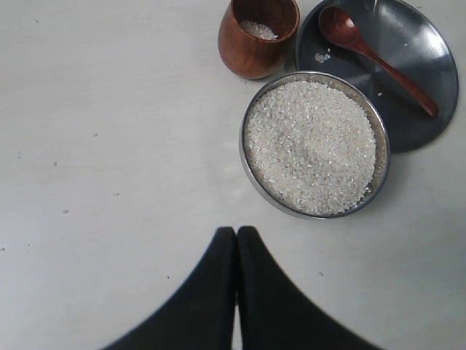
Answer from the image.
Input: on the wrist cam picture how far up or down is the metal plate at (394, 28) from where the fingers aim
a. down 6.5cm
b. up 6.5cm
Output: b
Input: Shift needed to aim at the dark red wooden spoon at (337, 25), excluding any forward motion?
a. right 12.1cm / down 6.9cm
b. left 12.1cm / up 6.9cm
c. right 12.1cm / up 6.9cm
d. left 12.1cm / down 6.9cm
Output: c
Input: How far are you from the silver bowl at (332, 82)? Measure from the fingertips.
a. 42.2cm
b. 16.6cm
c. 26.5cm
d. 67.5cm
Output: c
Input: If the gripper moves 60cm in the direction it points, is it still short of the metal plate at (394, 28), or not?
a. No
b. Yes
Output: a
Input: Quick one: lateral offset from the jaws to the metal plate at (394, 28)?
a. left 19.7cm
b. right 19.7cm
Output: b
